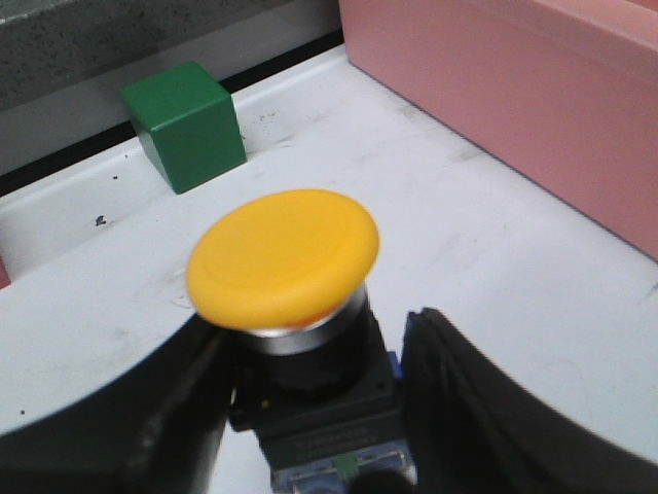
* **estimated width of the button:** 3.7 centimeters.
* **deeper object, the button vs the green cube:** The green cube.
